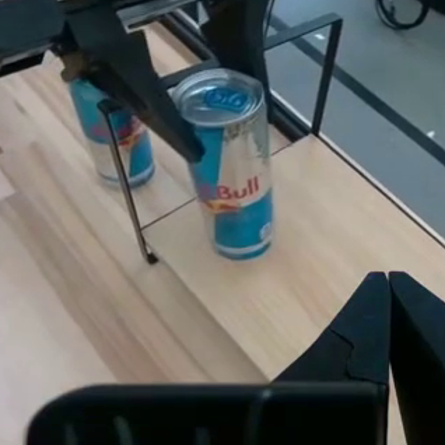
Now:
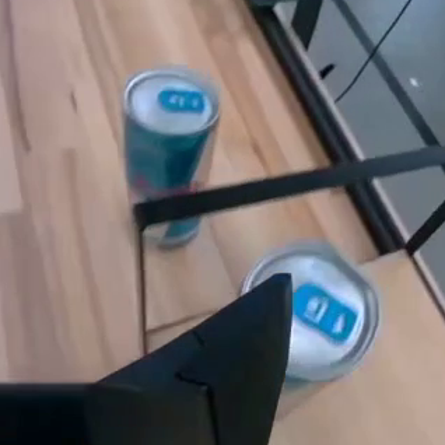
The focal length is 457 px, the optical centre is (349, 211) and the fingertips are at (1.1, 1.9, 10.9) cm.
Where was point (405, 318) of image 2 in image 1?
[326, 176]
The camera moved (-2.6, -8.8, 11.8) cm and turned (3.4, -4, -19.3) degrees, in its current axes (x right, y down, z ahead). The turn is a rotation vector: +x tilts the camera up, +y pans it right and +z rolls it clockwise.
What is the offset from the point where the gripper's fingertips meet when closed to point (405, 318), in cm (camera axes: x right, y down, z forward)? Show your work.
Same point in image 1: (326, 176)
Lens distortion: small
Corrected for the turn = (326, 176) rotated by (-3.4, 4, 19.3) degrees = (366, 202)
Shift in y = 202 - 318 = -116 px
Pixels from centre = 202 - 211 = -9 px
Depth = (focal length * move down - pixels from centre * move ahead) / shift = (457 * (-8.8) - (-9) * 11.8) / (-116) = (-4021.6 - (-106.2)) / (-116) = -3915.4 / (-116) = 33.8 cm
Right of the camera = (x - centre x) * depth / focal length = (405 - 349) * 33.8 / 457 = 4.1 cm
Down from the camera = (y - centre y) * depth / focal length = (318 - 211) * 33.8 / 457 = 7.9 cm
Offset = (right, down, depth) - fingertips = (4.1, 7.9, 33.8) - (1.1, 1.9, 10.9) = (3.0, 6.0, 22.9) cm
Between the fingers? no
